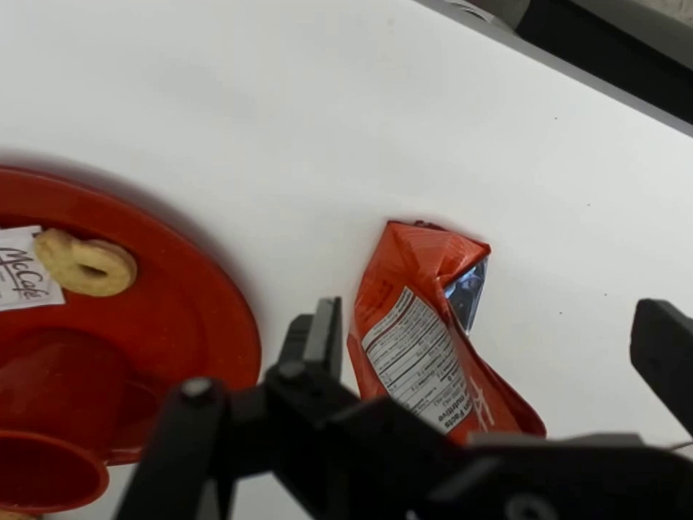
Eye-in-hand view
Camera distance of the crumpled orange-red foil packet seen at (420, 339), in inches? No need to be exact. That's 11 in.
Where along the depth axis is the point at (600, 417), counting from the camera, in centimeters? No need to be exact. About 44 cm from the camera.
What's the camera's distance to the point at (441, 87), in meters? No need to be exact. Close to 0.27 m.
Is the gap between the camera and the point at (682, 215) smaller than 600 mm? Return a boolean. true
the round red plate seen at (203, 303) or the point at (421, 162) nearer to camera Looks like the point at (421, 162).
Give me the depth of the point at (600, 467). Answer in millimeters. I'd estimate 88 mm.
